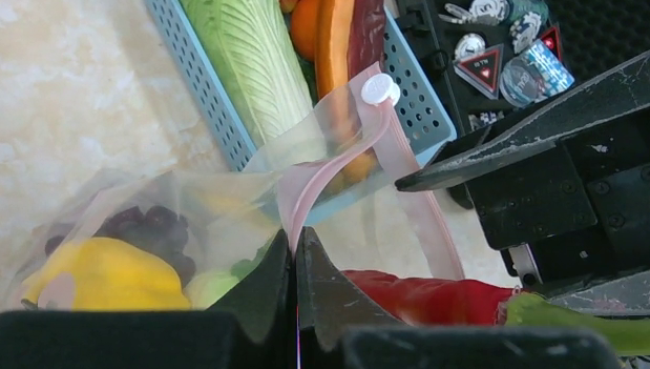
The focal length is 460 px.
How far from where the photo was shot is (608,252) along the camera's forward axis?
0.697 ft

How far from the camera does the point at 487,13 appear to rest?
580 mm

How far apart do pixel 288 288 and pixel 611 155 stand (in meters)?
0.18

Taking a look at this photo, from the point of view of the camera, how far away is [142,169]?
398 mm

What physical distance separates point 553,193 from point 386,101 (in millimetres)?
93

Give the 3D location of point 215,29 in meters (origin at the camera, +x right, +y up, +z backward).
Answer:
(-0.088, 0.123, -0.356)

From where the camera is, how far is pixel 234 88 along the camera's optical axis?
368mm

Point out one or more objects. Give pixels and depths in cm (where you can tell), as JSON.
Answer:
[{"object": "pink zipper", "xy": [322, 179]}, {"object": "blue basket", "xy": [202, 84], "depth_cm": 40.1}, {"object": "yellow fruit", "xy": [112, 279], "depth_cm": 23.6}]

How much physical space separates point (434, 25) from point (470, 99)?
9.6 cm

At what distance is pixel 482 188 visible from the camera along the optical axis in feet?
0.77

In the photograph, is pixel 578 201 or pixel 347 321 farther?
pixel 578 201

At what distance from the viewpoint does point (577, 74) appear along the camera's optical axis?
24.68 inches

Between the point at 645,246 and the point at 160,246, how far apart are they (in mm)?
247

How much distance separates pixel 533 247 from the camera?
0.23 metres

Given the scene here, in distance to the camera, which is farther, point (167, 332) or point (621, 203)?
point (621, 203)

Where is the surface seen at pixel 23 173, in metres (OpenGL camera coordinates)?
(-0.248, 0.009, -0.356)

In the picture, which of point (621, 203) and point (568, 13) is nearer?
point (621, 203)

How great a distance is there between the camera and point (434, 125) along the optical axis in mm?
468
